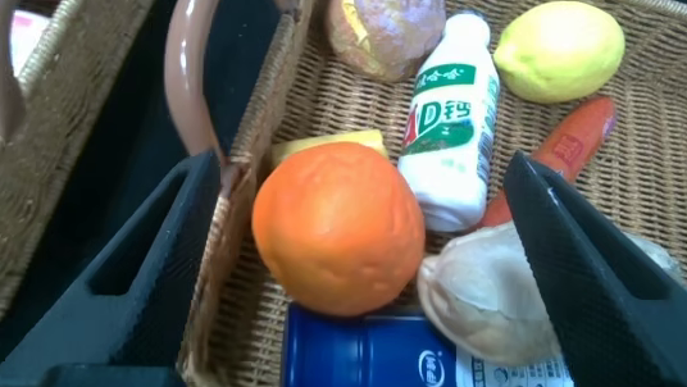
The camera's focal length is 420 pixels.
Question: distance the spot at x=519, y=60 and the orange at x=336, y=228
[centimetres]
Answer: About 19.1 cm

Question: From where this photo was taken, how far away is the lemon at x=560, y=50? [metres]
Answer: About 0.259 m

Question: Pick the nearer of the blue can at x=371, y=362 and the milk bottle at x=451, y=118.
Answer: The blue can

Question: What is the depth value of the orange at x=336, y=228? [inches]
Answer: About 6.2 in

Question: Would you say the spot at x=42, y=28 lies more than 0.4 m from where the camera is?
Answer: Nope

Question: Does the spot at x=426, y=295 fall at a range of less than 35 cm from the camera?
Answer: Yep

